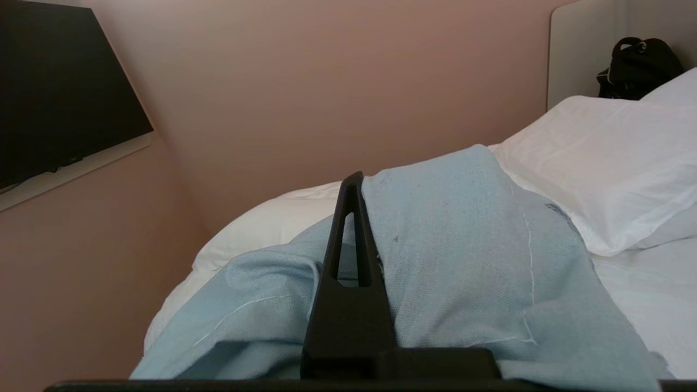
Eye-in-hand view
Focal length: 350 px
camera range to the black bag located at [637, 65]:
145.8 cm
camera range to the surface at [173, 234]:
226.4 cm
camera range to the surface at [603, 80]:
158.6 cm
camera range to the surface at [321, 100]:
214.3 cm
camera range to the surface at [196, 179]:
244.1 cm
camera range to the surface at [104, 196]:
185.0 cm
